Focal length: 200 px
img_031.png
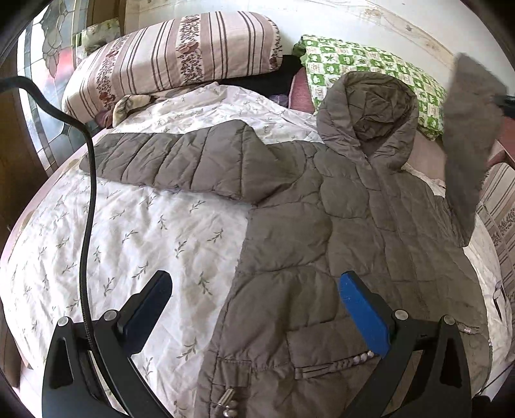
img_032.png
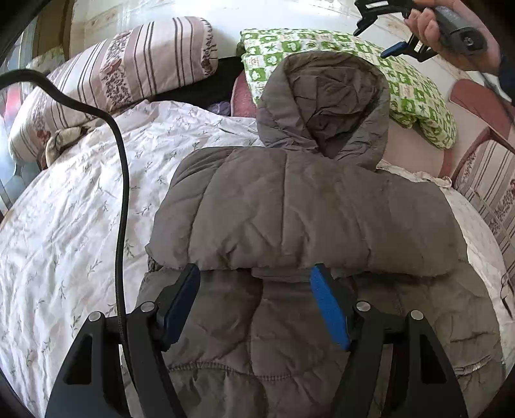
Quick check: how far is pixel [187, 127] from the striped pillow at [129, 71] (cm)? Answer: 23.2
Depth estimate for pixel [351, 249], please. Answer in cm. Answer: 15.2
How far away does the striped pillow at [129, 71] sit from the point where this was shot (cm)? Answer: 30.9
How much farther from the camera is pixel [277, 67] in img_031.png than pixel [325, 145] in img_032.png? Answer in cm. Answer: 10.6
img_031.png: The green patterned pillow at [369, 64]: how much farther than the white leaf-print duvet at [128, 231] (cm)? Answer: 14.1
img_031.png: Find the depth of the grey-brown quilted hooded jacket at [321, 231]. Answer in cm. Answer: 23.7
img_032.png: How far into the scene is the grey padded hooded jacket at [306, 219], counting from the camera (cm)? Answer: 15.6
